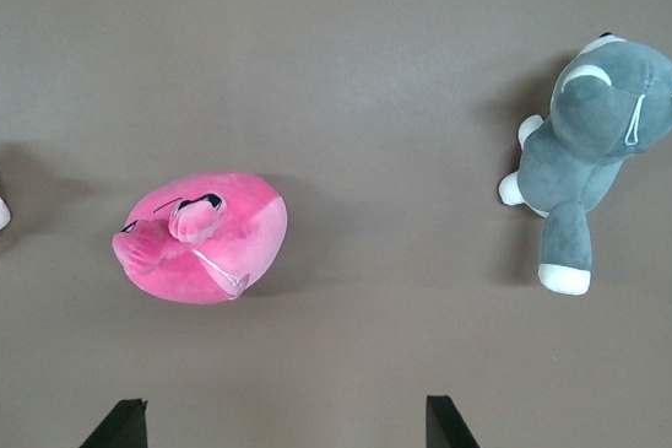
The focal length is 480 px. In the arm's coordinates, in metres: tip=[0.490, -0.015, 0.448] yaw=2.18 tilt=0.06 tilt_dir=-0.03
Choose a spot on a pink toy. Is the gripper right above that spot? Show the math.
Pink toy: at (202, 238)
Spot straight below the gripper: (319, 219)
Gap right in the image: about -0.104 m
Gap up in the image: about 0.009 m, ignoring height (the point only appears below the landing spot because of the viewpoint)
Image right, in the arm's axes = (cos(yaw), sin(yaw)) = (cos(2.18), sin(2.18)) = (-0.572, 0.820)
Image up, in the arm's axes = (-sin(yaw), cos(yaw)) = (-0.820, -0.572)
Move = gap right * image right + gap up * image up = -0.104 * (-0.572, 0.820) + 0.009 * (-0.820, -0.572) = (0.052, -0.090) m
Goal = tip + move = (0.490, -0.015) + (0.052, -0.090) = (0.542, -0.105) m
Distance to move = sqrt(0.052^2 + (-0.090)^2) = 0.104 m
Lined up (within 0.02 m)? 0.104 >= 0.02, so no
